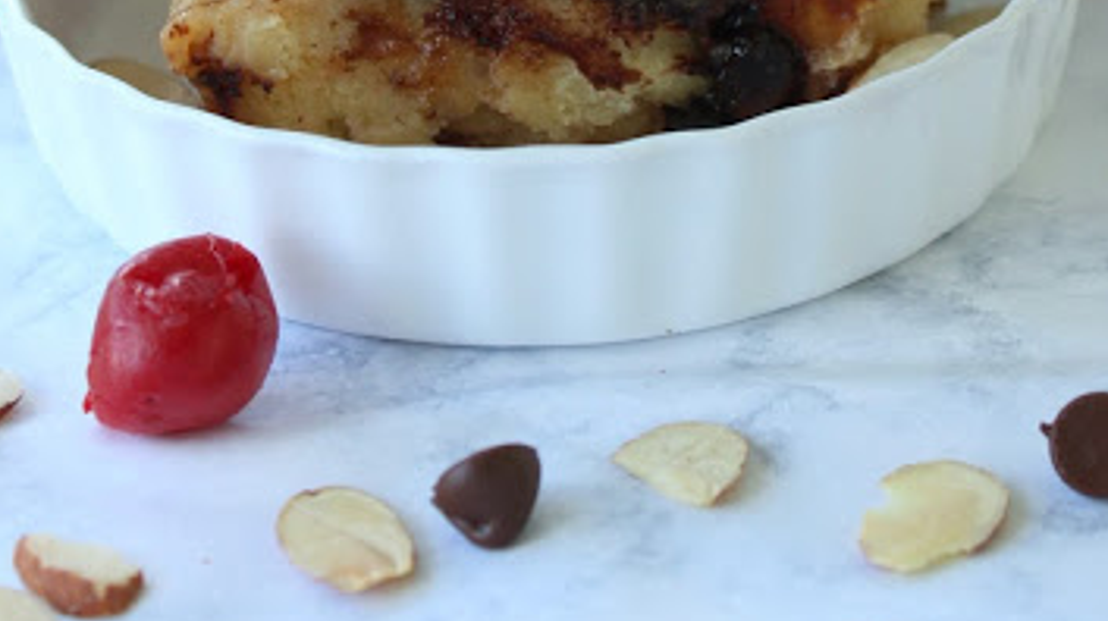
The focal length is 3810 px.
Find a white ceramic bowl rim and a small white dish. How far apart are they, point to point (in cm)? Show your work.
White ceramic bowl rim: pixel (613, 148), depth ≈ 40.0 cm
Small white dish: pixel (560, 196), depth ≈ 40.2 cm
Gap across the image ≈ 0.8 cm
Depth gap = 40.2 - 40.0 = 0.2 cm
Total distance = √(gap across the image² + depth gap²) = √(0.8² + 0.2²) = 0.8 cm
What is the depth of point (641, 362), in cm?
41.4
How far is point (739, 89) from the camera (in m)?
0.423
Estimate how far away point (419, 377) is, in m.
0.411
